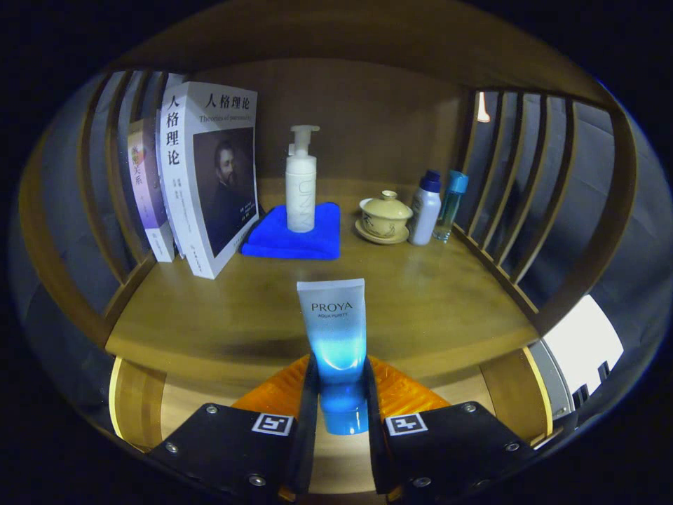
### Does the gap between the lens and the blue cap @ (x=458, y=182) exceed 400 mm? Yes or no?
no

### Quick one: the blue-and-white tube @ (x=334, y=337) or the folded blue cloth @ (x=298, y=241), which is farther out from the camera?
the folded blue cloth

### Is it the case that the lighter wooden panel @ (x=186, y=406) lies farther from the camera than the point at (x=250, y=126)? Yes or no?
no

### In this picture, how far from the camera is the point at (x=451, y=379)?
about 17.0 cm

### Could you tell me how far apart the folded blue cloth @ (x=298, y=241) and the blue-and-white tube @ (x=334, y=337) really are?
about 20.2 cm

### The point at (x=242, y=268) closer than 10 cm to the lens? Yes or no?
no

